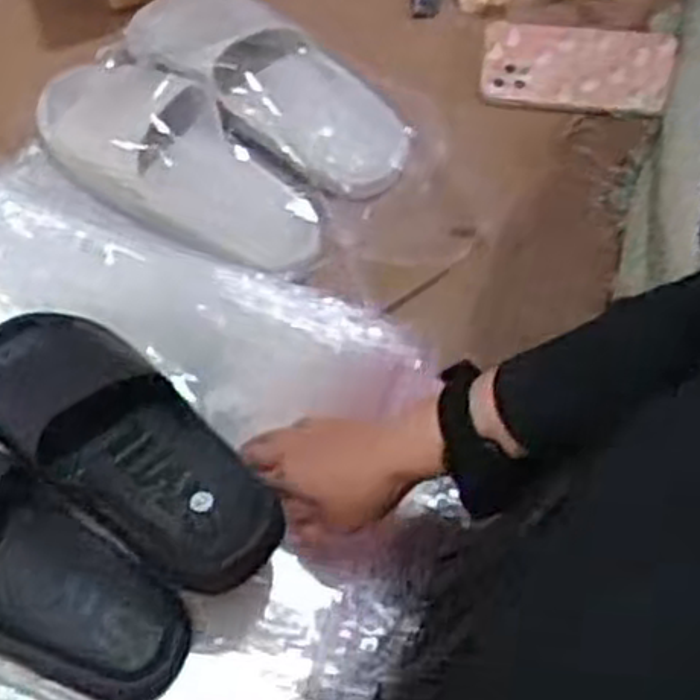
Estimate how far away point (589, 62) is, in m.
0.910
